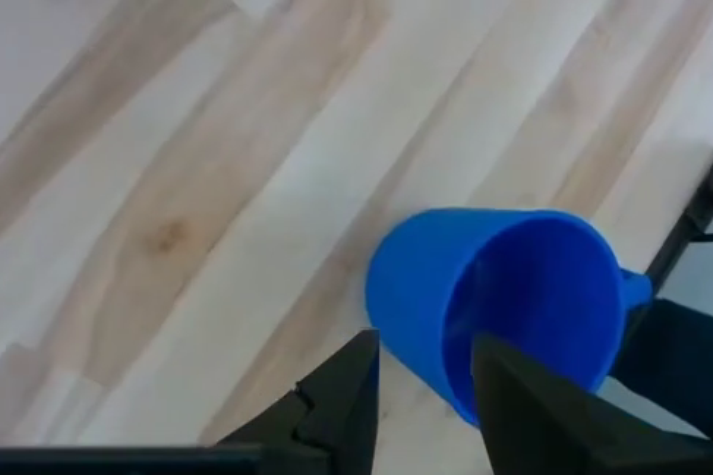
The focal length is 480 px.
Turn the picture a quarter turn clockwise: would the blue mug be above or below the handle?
above
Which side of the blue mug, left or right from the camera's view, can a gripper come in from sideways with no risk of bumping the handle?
left
